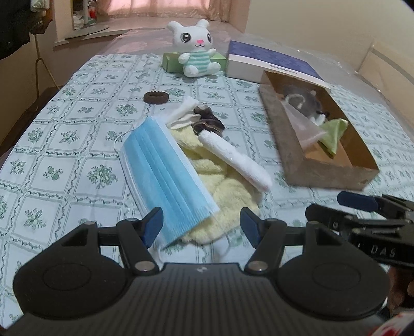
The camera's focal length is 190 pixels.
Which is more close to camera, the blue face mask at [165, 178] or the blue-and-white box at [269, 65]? the blue face mask
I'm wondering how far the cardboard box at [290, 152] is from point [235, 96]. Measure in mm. 236mm
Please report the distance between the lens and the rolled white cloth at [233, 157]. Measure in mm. 246mm
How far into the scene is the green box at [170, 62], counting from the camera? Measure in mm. 503mm
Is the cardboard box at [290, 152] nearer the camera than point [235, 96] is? yes
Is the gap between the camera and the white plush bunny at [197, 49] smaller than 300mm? no
